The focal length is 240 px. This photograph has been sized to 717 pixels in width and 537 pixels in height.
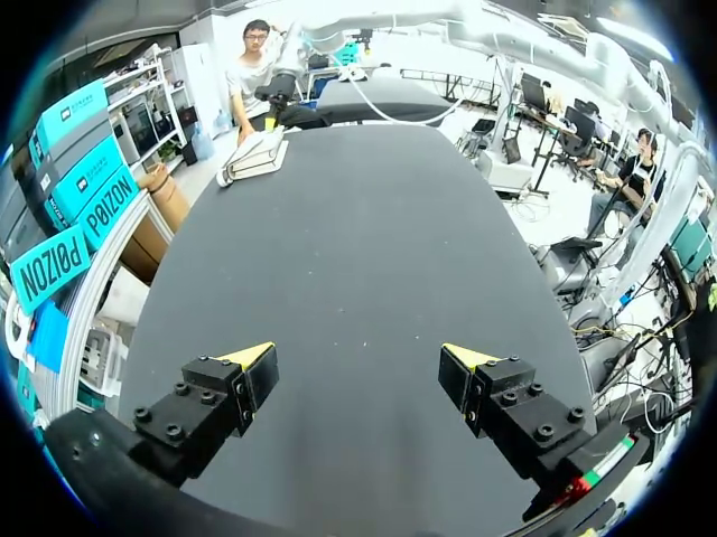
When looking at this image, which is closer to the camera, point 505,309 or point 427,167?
point 505,309

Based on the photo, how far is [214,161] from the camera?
2.511 metres

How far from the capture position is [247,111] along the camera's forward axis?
119.4 cm

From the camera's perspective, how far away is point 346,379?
230mm

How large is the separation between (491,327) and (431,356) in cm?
8.9

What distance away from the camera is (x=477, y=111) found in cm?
359.0

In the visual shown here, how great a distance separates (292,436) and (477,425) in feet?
0.665

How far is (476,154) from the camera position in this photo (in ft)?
5.963

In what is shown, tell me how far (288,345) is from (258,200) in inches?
12.46

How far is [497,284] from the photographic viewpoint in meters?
0.294

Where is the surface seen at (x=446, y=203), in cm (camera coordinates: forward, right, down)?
(40.8, 16.3, -11.7)

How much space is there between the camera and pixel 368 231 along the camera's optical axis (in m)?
0.367

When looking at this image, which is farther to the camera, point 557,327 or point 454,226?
point 454,226

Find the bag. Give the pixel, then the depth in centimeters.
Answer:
(253, 156), 48.4 centimeters

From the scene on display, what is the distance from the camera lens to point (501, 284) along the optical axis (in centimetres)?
29.3

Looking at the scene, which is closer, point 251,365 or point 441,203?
point 251,365

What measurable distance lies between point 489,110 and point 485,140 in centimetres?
350.7

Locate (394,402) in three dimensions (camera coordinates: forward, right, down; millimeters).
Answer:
(212, 38, 139)
